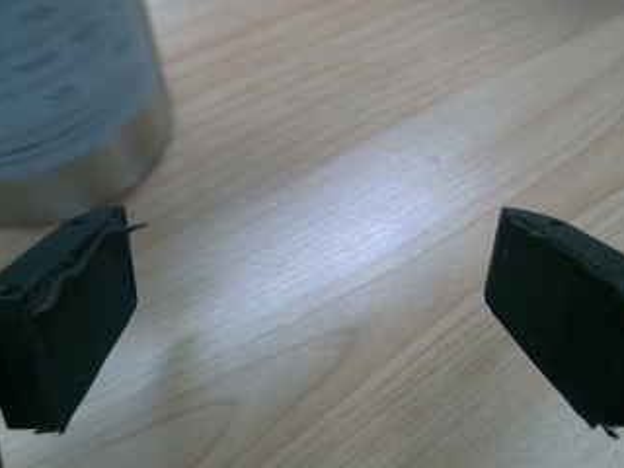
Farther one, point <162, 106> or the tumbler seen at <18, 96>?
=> point <162, 106>
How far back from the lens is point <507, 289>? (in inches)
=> about 3.8 in
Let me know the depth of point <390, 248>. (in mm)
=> about 144 mm
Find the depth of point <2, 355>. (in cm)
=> about 6.1 cm
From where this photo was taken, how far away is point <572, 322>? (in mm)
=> about 78 mm
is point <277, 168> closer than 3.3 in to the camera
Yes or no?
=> no
